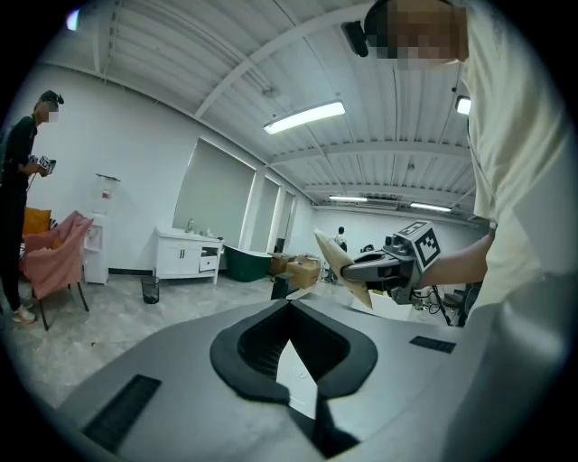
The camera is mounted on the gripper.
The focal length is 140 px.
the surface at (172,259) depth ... 158 cm
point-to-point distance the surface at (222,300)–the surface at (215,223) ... 164 cm
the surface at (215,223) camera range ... 271 cm
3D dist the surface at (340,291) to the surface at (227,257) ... 284 cm
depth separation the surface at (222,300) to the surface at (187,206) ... 39 cm
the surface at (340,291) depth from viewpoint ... 324 cm
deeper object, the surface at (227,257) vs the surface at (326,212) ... The surface at (326,212)
